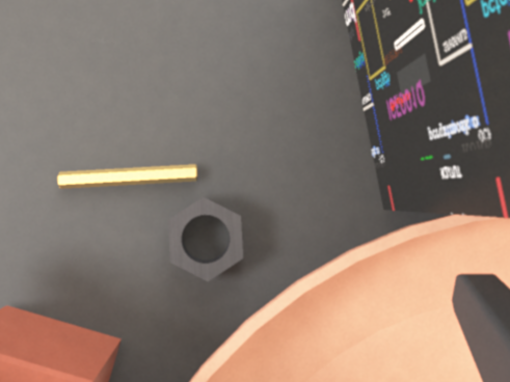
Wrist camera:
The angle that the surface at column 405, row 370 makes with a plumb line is 90 deg.
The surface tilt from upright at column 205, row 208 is 90 deg.
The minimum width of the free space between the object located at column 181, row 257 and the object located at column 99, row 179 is 0.004 m.
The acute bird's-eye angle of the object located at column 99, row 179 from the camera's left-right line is 3 deg.
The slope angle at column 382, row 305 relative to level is 23 deg.
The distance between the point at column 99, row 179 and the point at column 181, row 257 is 0.026 m.
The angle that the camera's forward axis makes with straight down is 4 deg.
